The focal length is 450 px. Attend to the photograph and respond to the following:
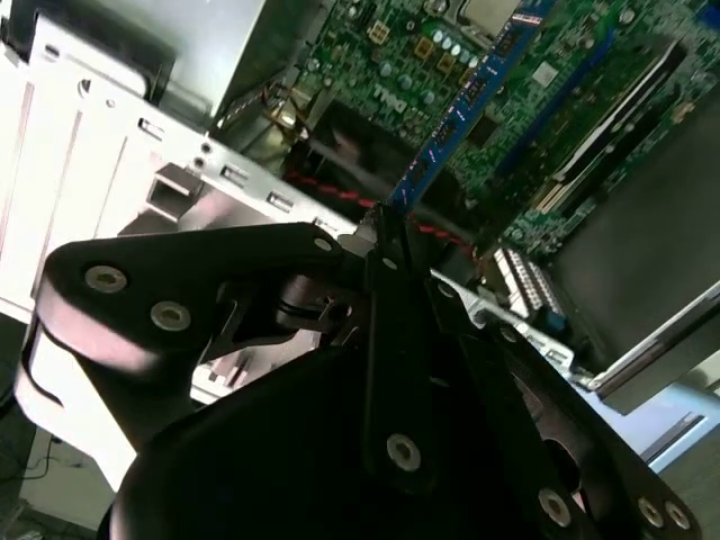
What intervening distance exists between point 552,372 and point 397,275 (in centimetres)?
4.8

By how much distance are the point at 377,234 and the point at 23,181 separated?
39.1 centimetres

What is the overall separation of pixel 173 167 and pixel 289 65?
0.119 meters

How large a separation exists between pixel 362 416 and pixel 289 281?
4.5 centimetres

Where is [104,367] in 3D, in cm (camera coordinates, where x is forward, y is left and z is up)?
(7.2, 4.1, -1.6)

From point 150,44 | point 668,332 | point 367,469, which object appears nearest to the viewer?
point 367,469

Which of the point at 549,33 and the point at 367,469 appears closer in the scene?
the point at 367,469

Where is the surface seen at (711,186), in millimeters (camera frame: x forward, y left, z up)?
(253, -203, 46)

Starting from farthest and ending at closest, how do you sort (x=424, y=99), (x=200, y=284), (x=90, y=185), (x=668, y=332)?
(x=90, y=185), (x=424, y=99), (x=668, y=332), (x=200, y=284)

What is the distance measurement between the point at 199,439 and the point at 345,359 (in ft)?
0.113

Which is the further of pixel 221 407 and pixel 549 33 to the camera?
pixel 549 33

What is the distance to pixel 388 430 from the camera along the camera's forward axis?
0.227 ft

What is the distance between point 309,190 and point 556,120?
19.0 centimetres

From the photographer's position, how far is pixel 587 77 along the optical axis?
0.282 meters

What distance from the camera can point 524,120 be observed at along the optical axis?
0.318 metres

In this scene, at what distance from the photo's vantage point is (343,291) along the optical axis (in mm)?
112

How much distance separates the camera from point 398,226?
0.153 metres

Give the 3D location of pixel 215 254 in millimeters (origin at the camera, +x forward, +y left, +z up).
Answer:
(93, 30, 2)

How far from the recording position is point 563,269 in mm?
350

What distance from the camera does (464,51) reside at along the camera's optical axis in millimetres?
291

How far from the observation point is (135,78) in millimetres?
174

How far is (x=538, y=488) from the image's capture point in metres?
0.070
